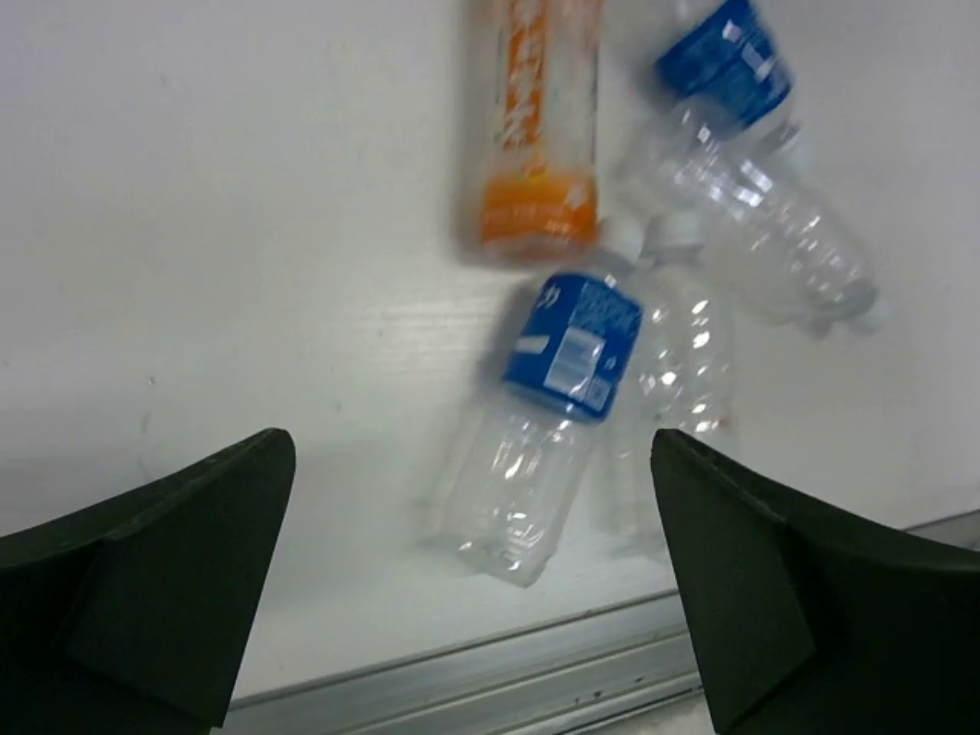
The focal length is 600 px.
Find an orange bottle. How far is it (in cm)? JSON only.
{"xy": [539, 198], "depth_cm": 30.7}
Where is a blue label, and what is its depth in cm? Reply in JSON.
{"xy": [573, 351], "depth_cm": 31.0}
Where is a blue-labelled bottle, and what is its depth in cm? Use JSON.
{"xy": [536, 440], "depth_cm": 36.4}
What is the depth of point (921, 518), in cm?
47.8
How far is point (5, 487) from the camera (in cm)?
27.7
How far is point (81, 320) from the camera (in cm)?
28.9
